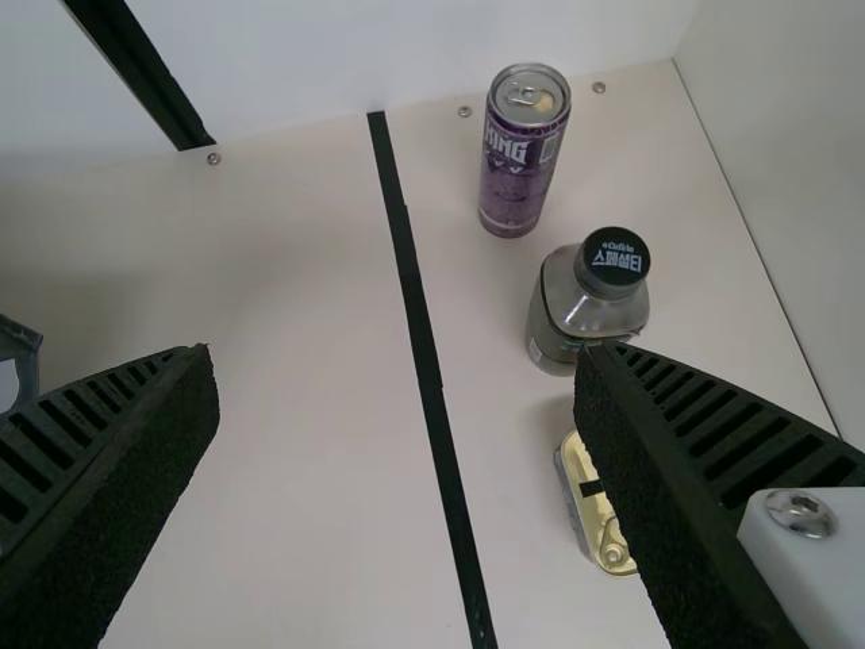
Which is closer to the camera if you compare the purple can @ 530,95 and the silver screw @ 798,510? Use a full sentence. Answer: Comparing the purple can @ 530,95 with the silver screw @ 798,510, the nearer to the camera is the silver screw.
